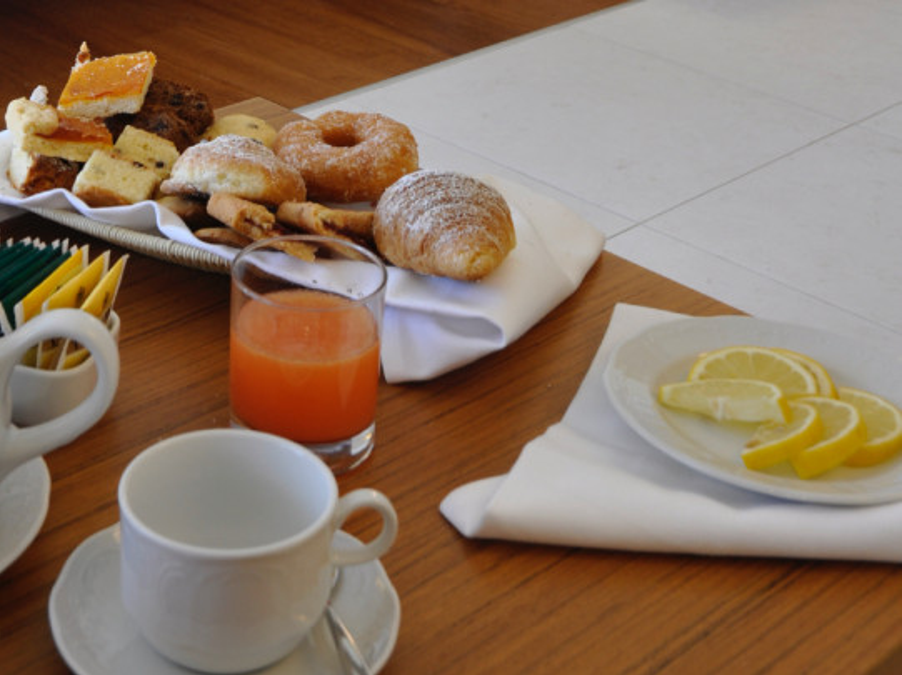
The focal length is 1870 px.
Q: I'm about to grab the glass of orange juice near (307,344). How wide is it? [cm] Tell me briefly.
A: I'd estimate 6.6 cm.
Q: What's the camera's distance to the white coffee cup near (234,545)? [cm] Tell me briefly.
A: Close to 72.0 cm.
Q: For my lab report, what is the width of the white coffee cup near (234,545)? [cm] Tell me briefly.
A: Just about 8.7 cm.
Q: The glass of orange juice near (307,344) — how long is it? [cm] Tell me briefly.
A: Roughly 10.3 cm.
